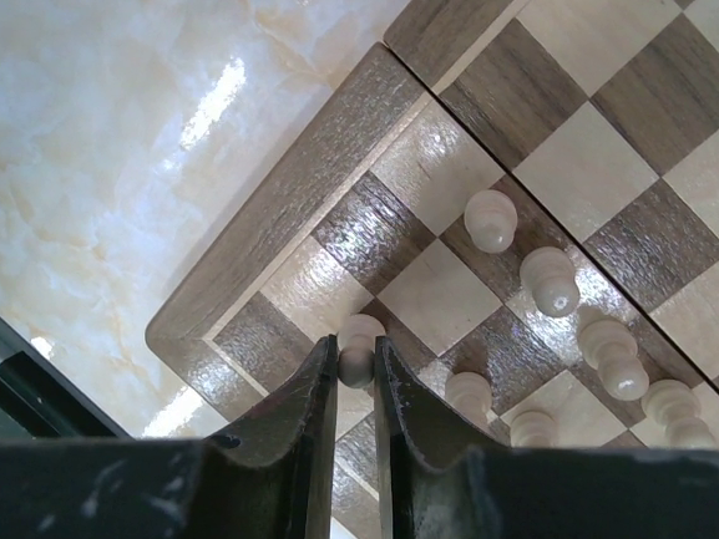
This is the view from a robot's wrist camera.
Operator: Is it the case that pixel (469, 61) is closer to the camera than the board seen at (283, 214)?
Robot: Yes.
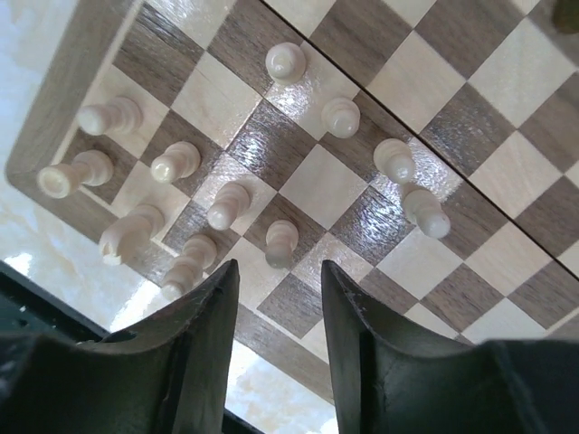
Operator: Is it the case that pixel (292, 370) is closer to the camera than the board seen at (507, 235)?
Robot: No.
